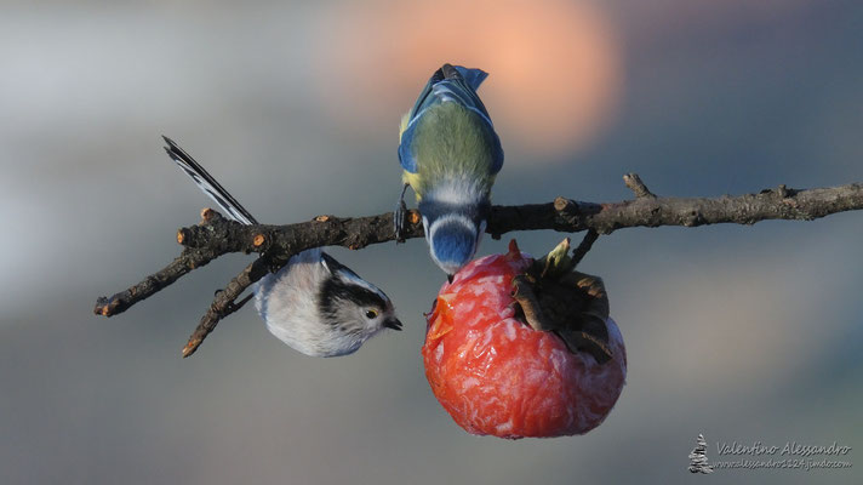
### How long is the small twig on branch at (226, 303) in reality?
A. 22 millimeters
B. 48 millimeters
B.

